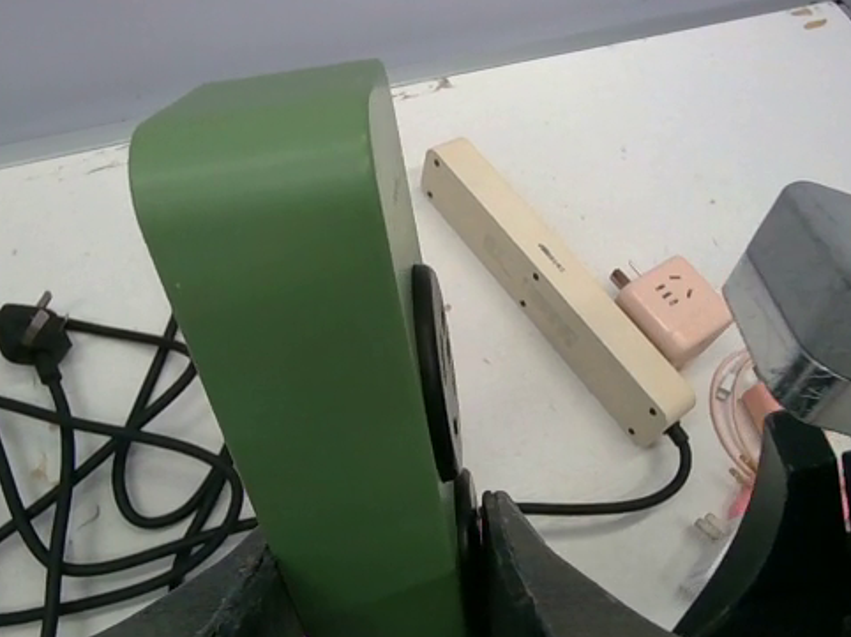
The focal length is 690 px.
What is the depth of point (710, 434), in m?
0.460
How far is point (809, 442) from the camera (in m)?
0.151
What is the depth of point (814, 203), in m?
0.112
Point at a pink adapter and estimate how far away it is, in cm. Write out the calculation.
Pixel: (677, 306)
Opposite edges: (645, 272), (708, 344)
Apparent size = sqrt((708 - 645)^2 + (344 - 272)^2) = 96 px
Real size: about 6.0 cm
Depth = focal length * real size / apparent size = 690 * 6.0 / 96 = 43.1 cm
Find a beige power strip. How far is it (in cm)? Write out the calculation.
Pixel: (558, 288)
Opposite edges: (433, 148), (670, 424)
Apparent size = sqrt((670 - 433)^2 + (424 - 148)^2) = 364 px
Real size: about 24.3 cm
Depth = focal length * real size / apparent size = 690 * 24.3 / 364 = 46.1 cm
